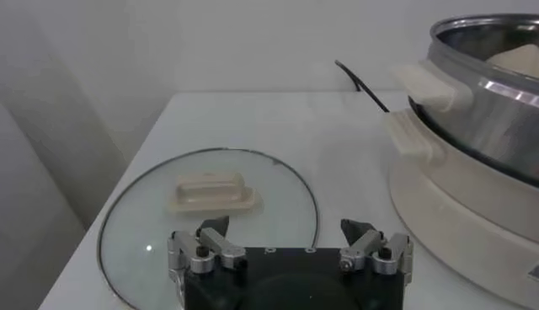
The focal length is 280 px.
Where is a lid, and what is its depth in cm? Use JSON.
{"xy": [278, 224], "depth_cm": 35.9}
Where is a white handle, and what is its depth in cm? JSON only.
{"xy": [433, 88], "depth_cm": 24.2}
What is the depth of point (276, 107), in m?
0.602
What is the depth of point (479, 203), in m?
0.256
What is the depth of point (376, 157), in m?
0.471
